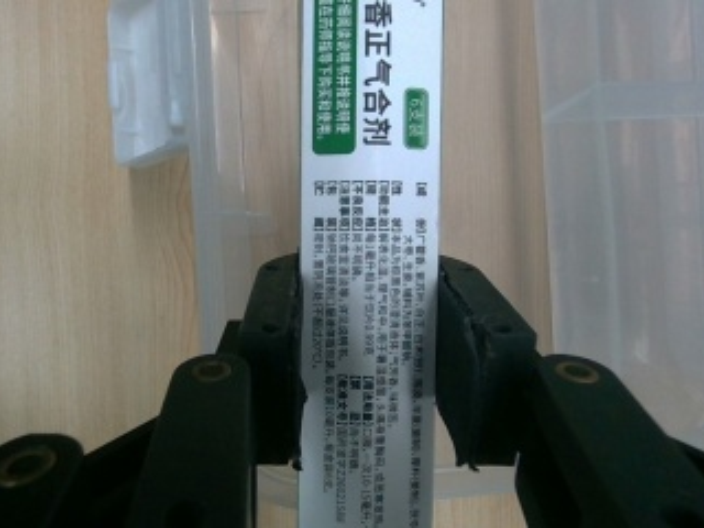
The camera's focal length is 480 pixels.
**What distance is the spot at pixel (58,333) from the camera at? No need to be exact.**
Roughly 241 millimetres.

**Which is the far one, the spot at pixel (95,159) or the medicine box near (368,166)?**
The spot at pixel (95,159).

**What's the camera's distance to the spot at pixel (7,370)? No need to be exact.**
Roughly 238 millimetres.

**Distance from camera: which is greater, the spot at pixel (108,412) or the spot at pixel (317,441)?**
The spot at pixel (108,412).

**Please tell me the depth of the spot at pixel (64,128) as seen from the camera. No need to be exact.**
Roughly 241 millimetres.

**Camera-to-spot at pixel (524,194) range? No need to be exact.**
Roughly 270 millimetres.

